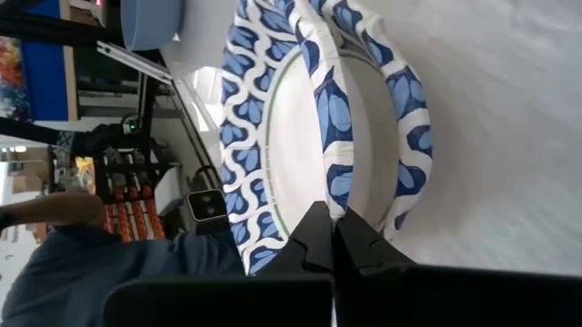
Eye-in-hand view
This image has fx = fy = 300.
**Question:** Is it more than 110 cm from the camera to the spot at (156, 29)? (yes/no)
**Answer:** no

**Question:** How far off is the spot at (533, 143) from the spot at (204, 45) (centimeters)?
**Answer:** ~39.9 cm

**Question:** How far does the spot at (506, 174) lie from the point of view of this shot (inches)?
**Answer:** About 5.4 in from the camera.

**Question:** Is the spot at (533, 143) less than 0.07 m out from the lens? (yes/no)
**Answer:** no

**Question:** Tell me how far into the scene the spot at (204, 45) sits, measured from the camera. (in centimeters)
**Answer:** 41.5 cm or so.

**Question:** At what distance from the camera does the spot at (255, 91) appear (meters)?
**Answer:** About 0.216 m.

